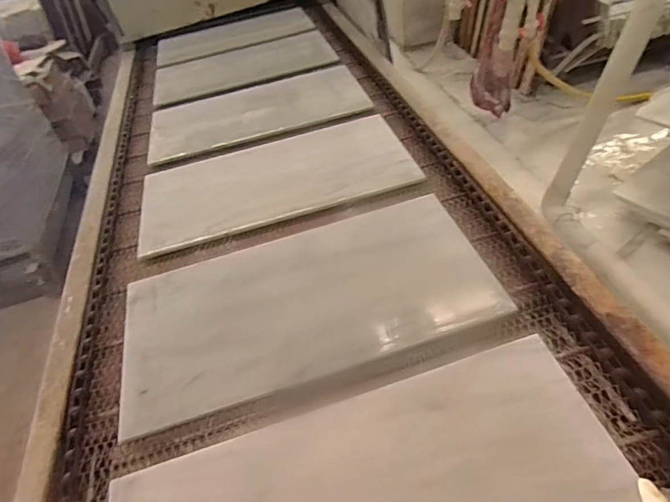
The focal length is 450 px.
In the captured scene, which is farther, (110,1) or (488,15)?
(488,15)

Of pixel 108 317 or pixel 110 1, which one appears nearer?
pixel 108 317

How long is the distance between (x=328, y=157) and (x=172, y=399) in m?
0.56

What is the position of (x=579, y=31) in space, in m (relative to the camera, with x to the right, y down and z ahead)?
(1.156, -1.038, 2.116)

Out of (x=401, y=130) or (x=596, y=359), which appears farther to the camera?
(x=401, y=130)

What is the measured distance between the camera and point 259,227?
882 mm

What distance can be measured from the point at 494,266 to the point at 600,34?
76.40 inches

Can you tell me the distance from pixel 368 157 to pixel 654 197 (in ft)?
3.67

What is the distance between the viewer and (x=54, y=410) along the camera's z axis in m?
0.67

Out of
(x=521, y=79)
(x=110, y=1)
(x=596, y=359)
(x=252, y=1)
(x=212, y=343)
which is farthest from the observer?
(x=521, y=79)

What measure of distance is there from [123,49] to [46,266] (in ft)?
2.89

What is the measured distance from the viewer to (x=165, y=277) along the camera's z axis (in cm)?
80.8

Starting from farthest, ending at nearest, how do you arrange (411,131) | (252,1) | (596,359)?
1. (252,1)
2. (411,131)
3. (596,359)

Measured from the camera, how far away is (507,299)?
27.55 inches

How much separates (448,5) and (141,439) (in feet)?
7.61

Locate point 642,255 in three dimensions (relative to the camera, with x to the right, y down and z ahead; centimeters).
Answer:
(101.6, 1.4, 148.1)

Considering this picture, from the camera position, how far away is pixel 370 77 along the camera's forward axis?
1.26 m

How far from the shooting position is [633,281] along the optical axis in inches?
50.97

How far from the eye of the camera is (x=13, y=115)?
1.68 meters

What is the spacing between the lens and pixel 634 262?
4.859 feet

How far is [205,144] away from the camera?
1.13 m

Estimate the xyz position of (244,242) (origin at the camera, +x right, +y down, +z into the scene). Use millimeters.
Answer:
(-175, -16, 861)

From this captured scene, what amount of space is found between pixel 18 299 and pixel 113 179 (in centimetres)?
95.7
